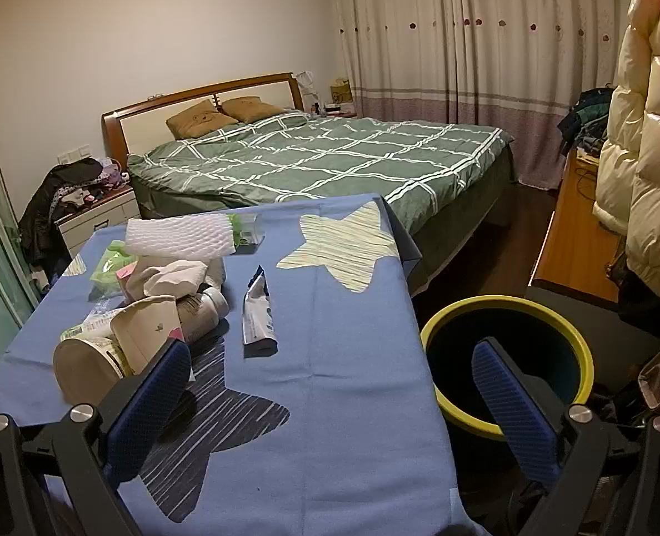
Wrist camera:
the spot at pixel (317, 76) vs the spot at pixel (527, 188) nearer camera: the spot at pixel (527, 188)
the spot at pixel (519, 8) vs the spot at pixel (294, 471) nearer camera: the spot at pixel (294, 471)
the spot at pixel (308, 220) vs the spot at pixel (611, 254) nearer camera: the spot at pixel (308, 220)
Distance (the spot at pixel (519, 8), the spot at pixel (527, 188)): 5.4 ft
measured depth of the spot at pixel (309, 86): 10.7 ft
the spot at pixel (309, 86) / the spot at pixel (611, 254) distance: 11.0 ft
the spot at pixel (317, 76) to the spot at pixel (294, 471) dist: 12.5 ft
